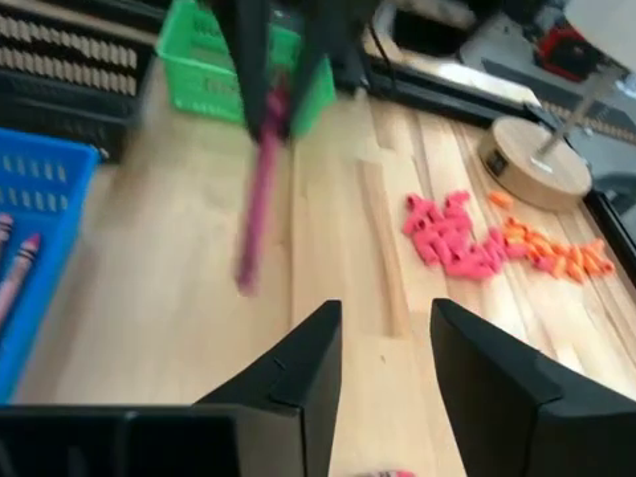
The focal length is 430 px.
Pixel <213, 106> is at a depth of sixteen inches.
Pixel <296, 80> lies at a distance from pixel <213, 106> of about ten inches.
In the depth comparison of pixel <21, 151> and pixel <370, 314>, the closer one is pixel <21, 151>.
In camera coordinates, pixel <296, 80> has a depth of six inches.
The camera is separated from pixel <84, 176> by ten inches.
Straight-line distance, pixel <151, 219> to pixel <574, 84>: one hundred sixty inches.
